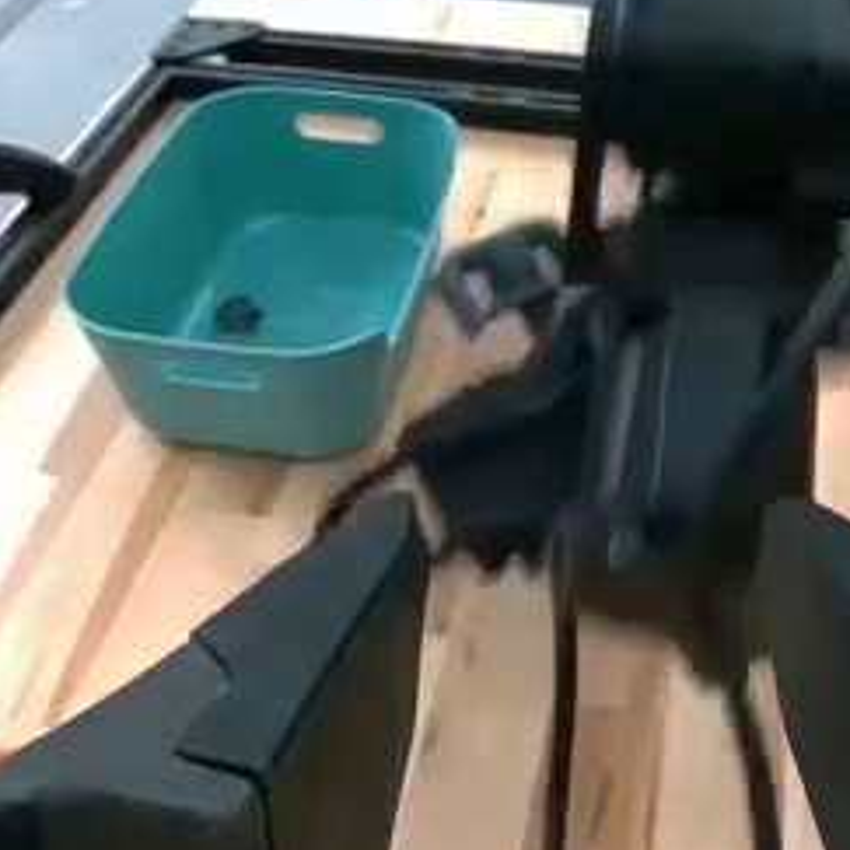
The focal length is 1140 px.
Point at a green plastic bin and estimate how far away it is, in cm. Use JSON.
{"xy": [260, 257], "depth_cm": 62.9}
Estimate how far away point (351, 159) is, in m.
0.629
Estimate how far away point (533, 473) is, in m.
0.343
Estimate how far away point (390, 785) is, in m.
0.089
